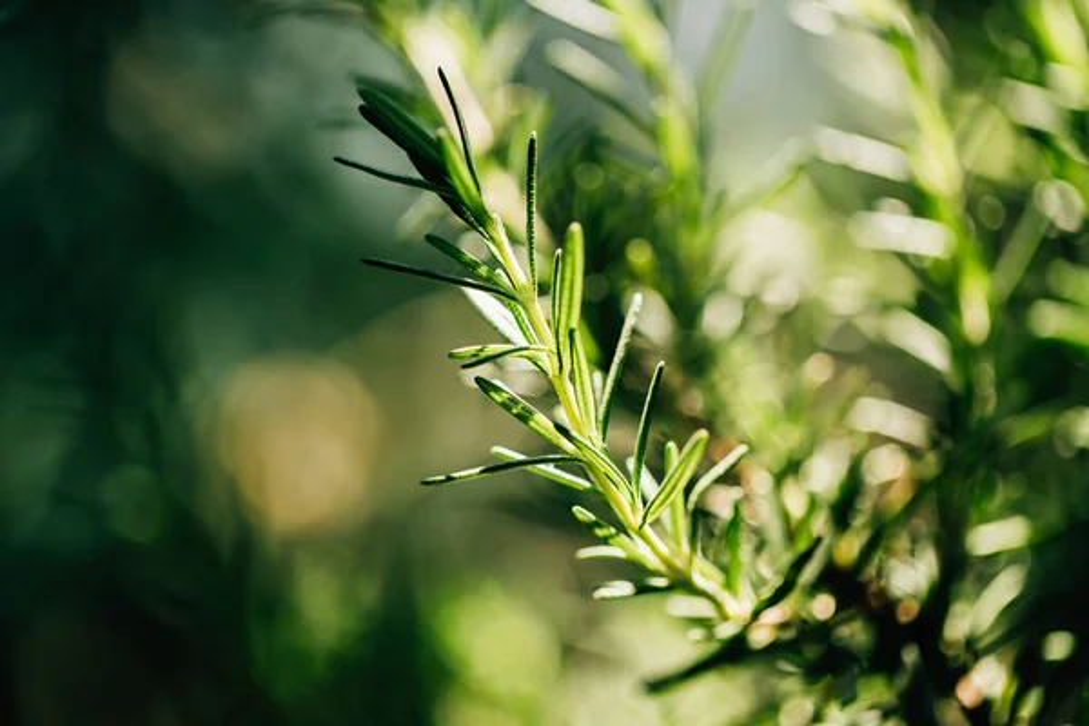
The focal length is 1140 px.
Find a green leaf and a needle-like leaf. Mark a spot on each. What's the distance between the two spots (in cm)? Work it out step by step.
Green leaf: pixel (498, 469), depth: about 15.8 cm
Needle-like leaf: pixel (440, 276), depth: about 14.8 cm
Difference across the image: about 2.7 cm
Depth difference = 15.8 - 14.8 = 1.0 cm
Straight-line distance = sqrt(difference across the image^2 + depth difference^2) = sqrt(2.7^2 + 1.0^2) = 2.9 cm
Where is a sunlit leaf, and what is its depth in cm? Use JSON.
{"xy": [532, 209], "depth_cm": 15.6}
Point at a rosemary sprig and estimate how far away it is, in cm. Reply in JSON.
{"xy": [567, 376], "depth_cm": 16.8}
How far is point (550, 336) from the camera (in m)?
0.168
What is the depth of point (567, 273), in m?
0.167
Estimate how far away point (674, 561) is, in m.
0.186
